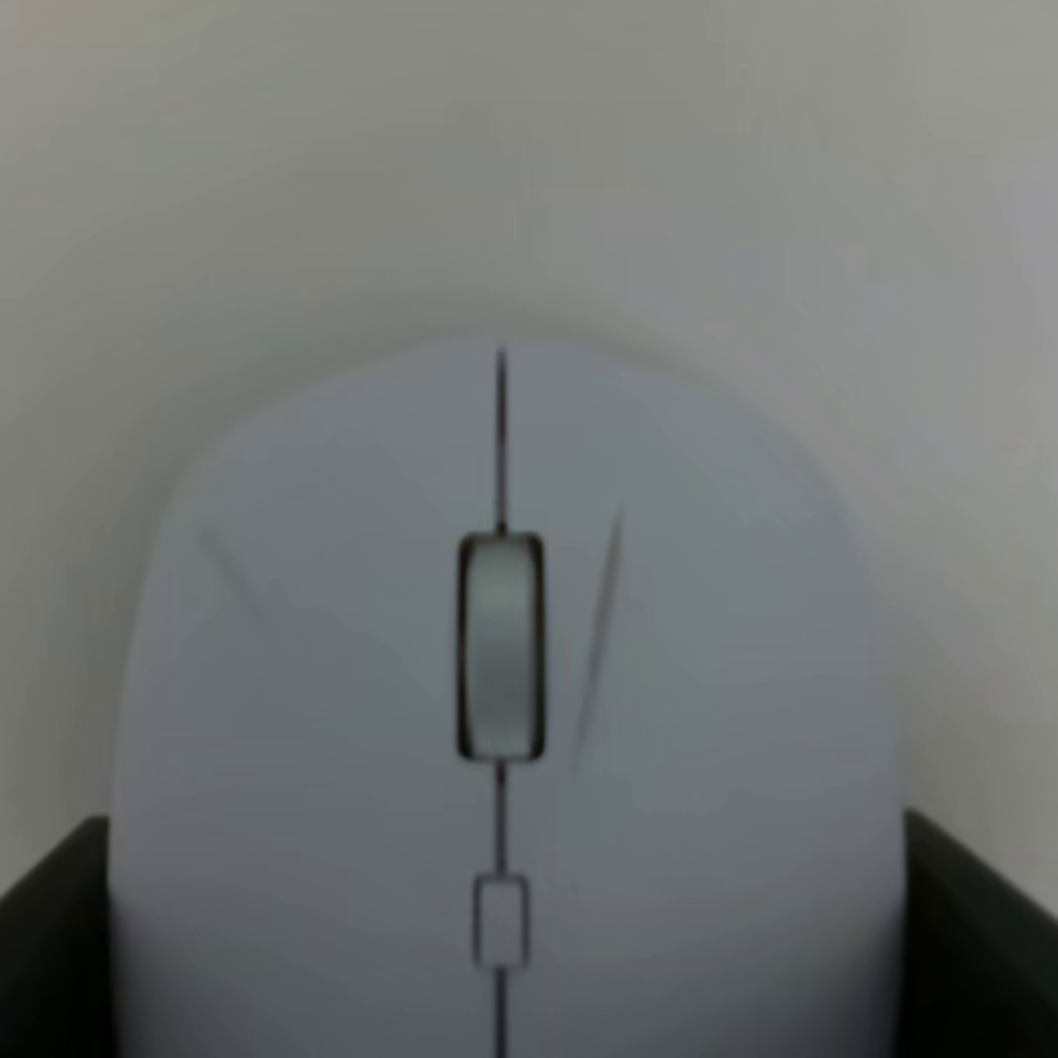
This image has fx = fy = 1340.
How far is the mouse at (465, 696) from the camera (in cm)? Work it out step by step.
Physical span ≈ 5.3 cm
Opposite edges: (124, 696), (893, 696)
Apparent span = 893 − 124 = 769 px
Depth = focal length × physical span ÷ apparent span = 1340 × 5.3 ÷ 769 = 9.2 cm
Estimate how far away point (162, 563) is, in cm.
9.5
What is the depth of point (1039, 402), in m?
0.106
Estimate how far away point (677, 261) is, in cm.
10.6
